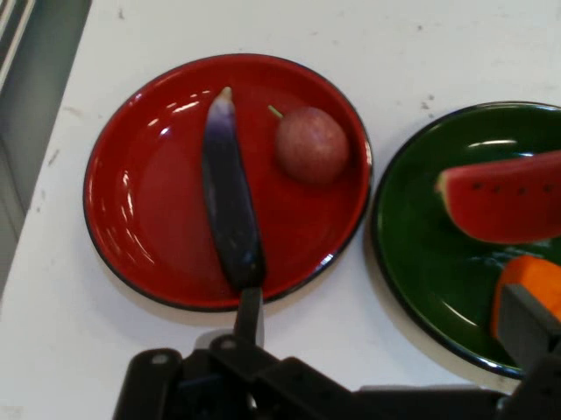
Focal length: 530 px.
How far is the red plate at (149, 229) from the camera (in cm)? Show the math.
Actual size ≈ 23.9 cm
Opposite edges: (85, 214), (369, 148)
Size in pixels = √((369 - 85)² + (214 - 148)²) = 292 px
Depth = focal length · actual size / size in pixels = 530 · 23.9 / 292 = 43.4 cm
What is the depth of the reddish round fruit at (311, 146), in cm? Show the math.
Actual size ≈ 6.5 cm
Opposite edges: (282, 118), (339, 174)
Size in pixels = √((339 - 282)² + (174 - 118)²) = 80 px
Depth = focal length · actual size / size in pixels = 530 · 6.5 / 80 = 43.1 cm
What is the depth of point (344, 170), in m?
0.441
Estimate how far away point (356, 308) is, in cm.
41.0
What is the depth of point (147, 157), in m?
0.492
